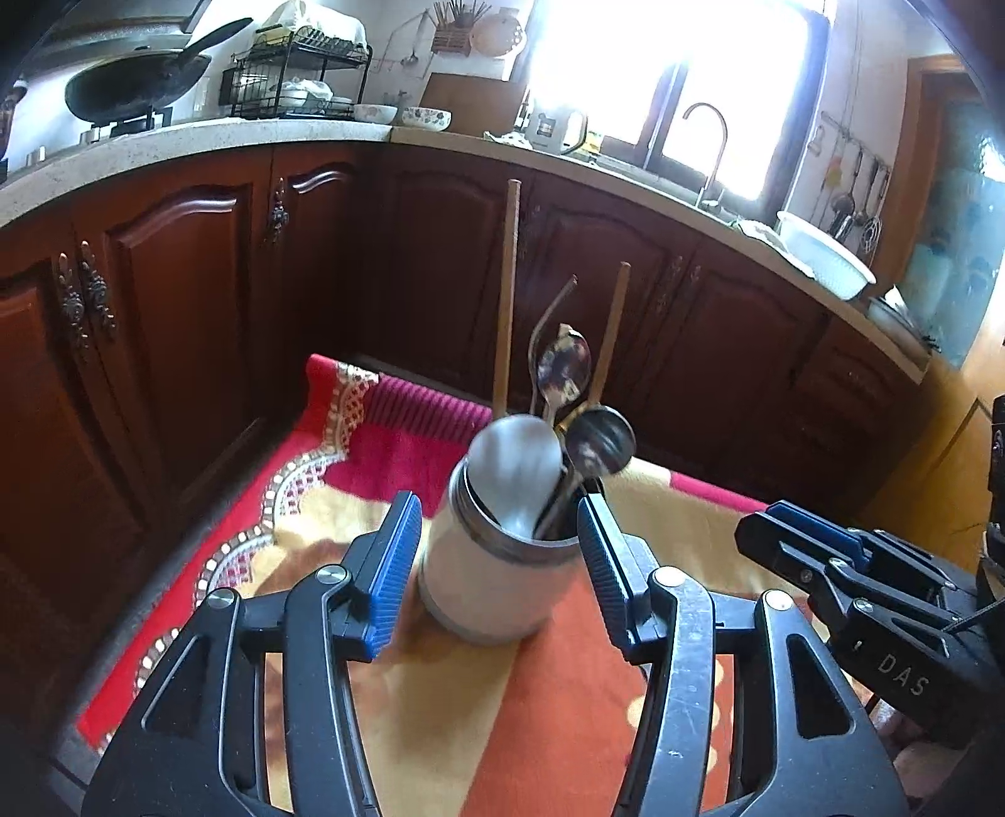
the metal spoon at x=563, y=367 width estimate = 3.0 centimetres
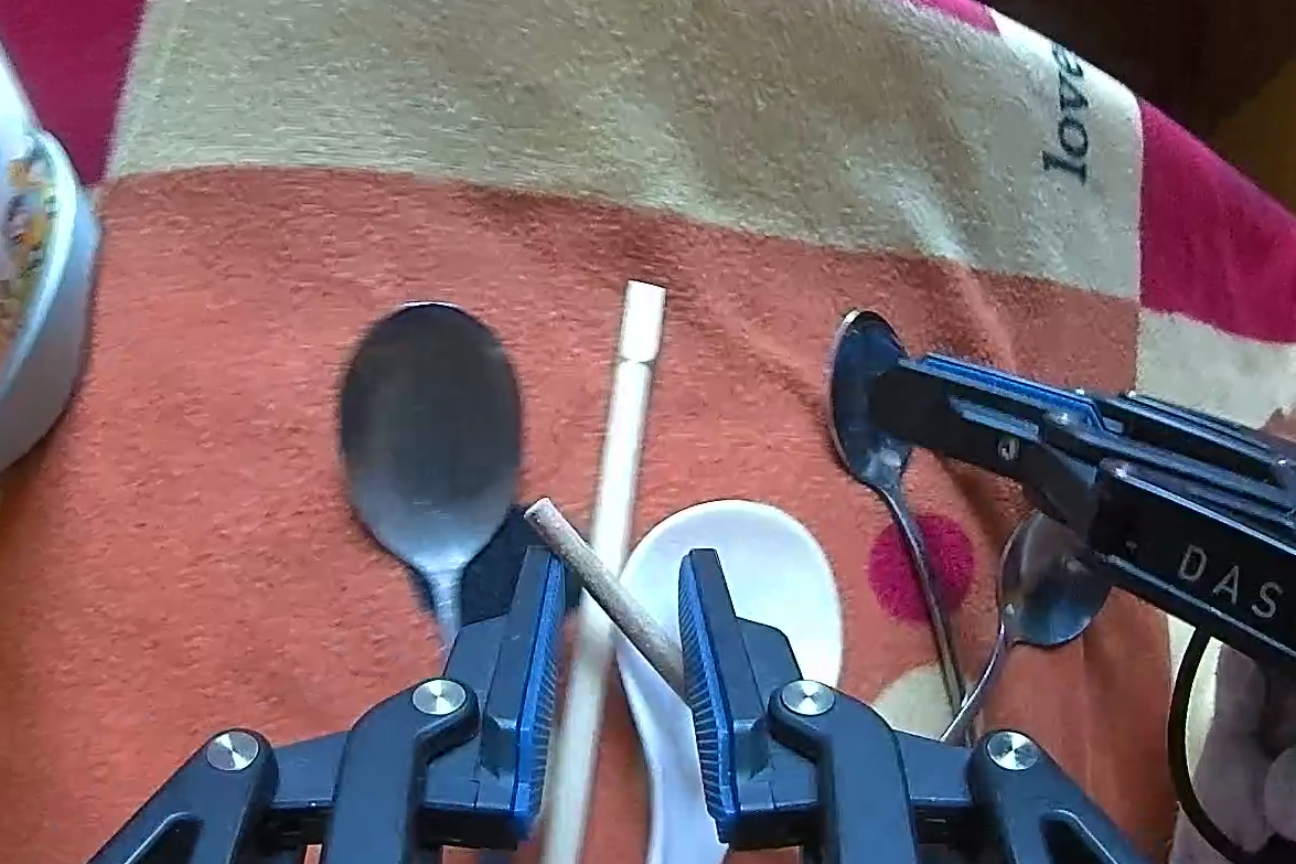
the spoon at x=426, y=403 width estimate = 3.5 centimetres
